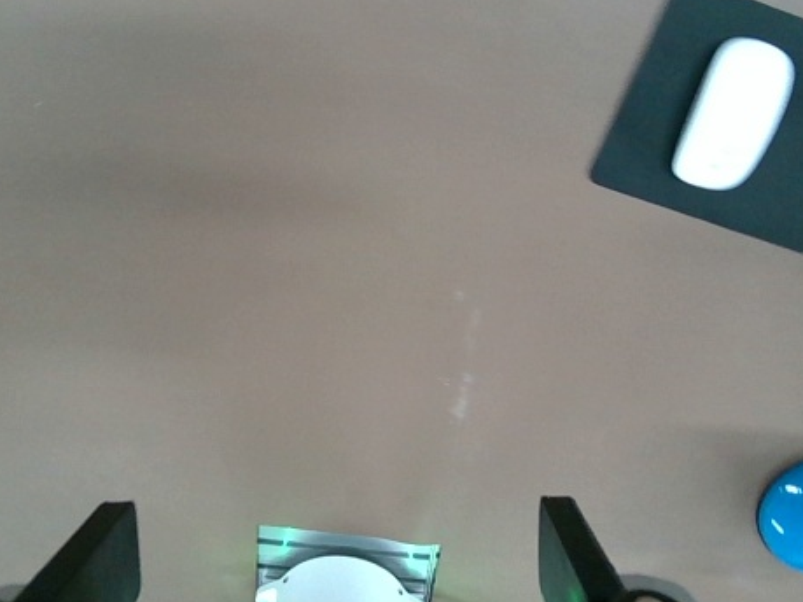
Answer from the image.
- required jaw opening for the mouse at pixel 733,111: 0.063 m.
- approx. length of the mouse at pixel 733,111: 0.111 m.
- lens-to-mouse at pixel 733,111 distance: 0.487 m.
